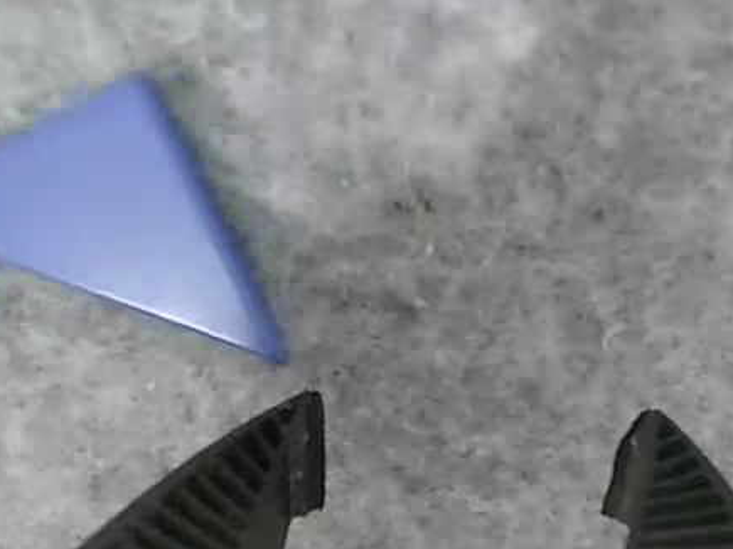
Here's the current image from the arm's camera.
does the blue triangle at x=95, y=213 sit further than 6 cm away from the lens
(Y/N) Y.
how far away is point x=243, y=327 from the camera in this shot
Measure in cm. 12.2 cm.
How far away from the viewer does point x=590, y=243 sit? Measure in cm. 12.9 cm.
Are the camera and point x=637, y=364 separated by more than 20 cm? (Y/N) N.
